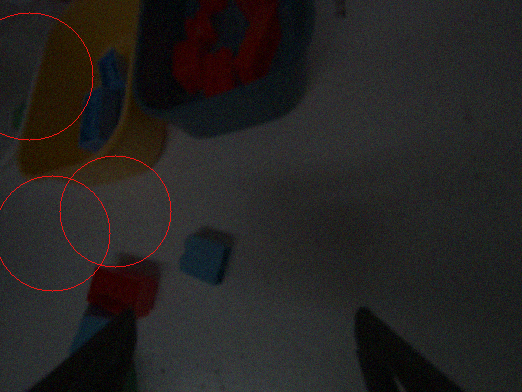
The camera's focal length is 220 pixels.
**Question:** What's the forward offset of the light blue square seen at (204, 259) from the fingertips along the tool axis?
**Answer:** 8.5cm

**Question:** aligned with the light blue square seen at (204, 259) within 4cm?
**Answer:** No

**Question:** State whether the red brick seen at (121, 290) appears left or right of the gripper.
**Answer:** Left

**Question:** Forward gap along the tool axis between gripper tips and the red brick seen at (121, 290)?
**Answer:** 8.6cm

